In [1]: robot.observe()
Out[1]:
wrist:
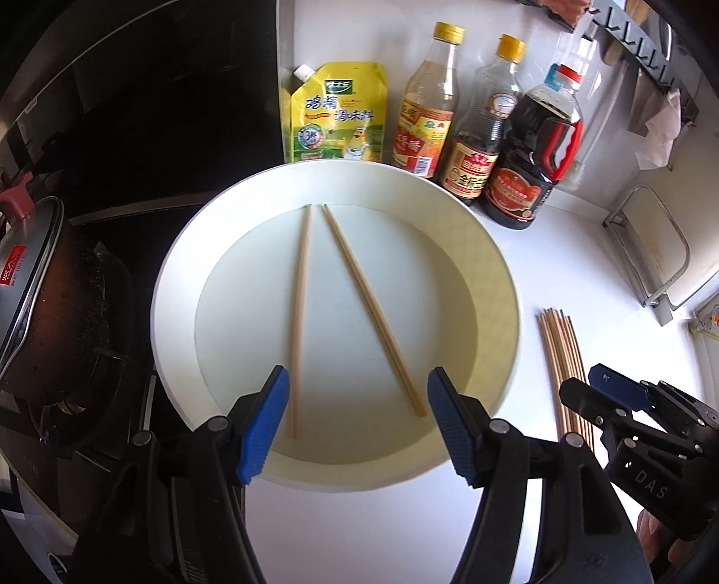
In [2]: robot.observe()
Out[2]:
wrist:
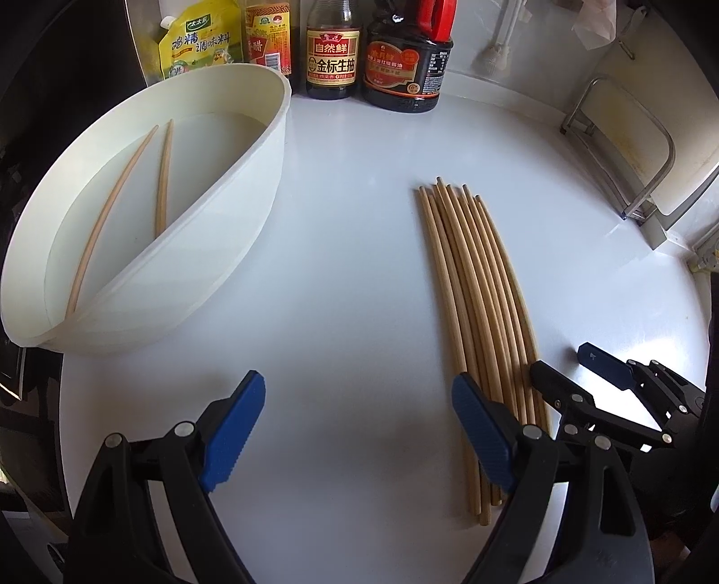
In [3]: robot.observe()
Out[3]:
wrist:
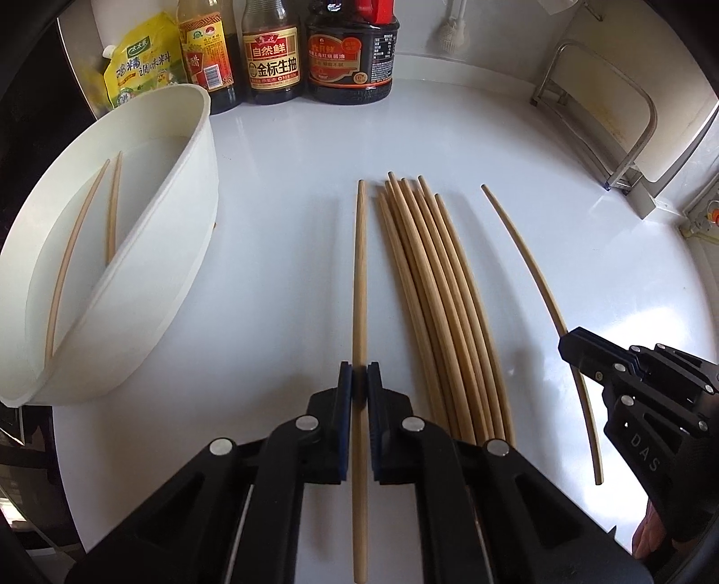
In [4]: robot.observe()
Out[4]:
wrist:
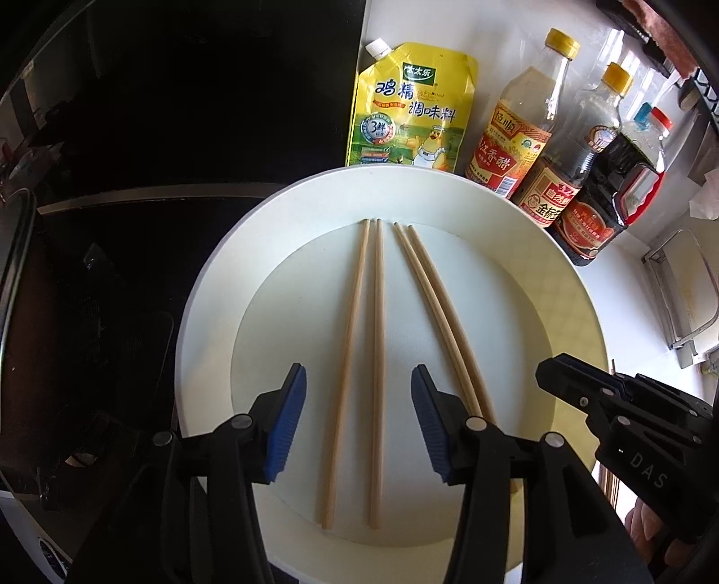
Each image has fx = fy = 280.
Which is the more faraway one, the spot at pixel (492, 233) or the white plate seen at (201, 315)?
The spot at pixel (492, 233)
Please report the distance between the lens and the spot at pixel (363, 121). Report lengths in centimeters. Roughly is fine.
25cm
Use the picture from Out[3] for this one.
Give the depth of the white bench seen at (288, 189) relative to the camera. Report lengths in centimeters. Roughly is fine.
20cm
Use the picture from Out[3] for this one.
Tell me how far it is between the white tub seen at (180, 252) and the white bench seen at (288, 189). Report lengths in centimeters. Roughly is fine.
10cm
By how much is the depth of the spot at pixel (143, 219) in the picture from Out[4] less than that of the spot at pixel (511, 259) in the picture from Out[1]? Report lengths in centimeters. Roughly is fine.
8cm
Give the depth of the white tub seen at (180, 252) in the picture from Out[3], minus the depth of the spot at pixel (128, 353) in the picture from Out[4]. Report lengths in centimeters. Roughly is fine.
-5cm
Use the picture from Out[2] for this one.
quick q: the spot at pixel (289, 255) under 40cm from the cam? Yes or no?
Yes
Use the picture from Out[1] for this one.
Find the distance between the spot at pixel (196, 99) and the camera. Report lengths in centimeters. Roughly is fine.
21cm
